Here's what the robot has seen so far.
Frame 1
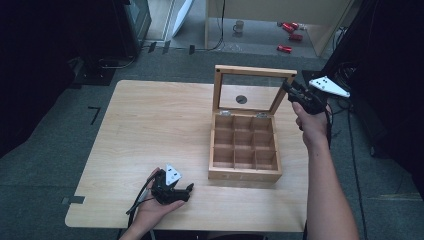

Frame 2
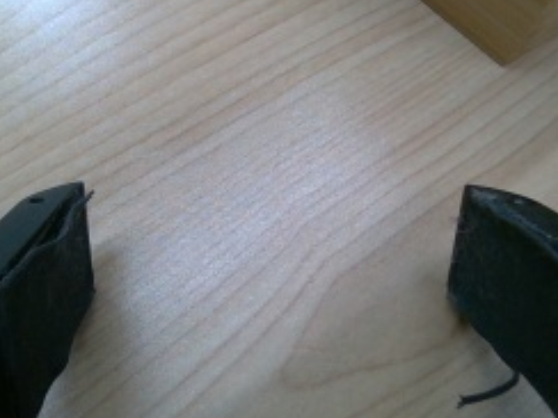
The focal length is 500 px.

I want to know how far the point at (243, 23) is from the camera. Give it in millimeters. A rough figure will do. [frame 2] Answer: 138
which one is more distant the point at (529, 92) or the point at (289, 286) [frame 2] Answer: point at (529, 92)
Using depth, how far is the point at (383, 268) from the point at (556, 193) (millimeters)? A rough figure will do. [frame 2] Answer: 47
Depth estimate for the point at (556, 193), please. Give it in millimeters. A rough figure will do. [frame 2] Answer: 124
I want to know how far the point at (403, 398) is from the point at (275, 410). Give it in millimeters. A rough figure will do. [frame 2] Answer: 25
